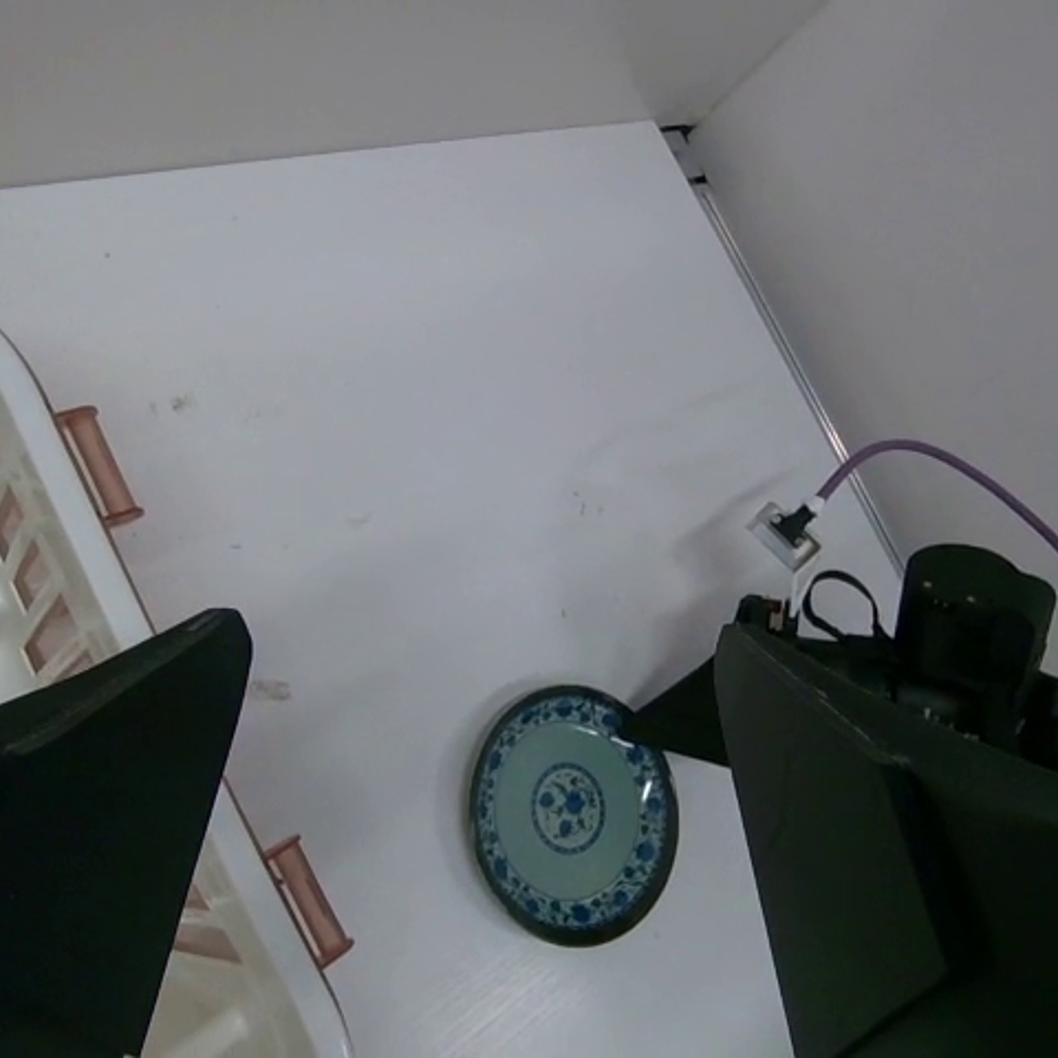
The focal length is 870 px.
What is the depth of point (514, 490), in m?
0.585
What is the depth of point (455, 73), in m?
0.571
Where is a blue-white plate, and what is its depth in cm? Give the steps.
Position in the image: (571, 803)
Edges: (573, 686), (573, 944)
Apparent size = 944 − 686 = 258 px
Actual size ≈ 15.0 cm
Distance from the camera = focal length × actual size ÷ apparent size = 870 × 15.0 ÷ 258 = 50.6 cm
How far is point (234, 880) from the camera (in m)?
0.275
